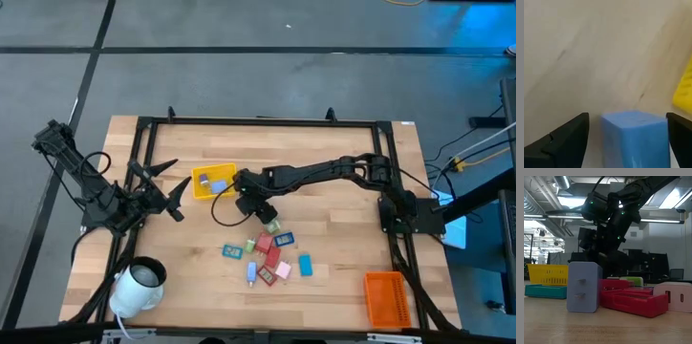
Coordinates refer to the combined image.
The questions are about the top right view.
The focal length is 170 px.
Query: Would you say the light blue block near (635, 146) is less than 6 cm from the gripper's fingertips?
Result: Yes.
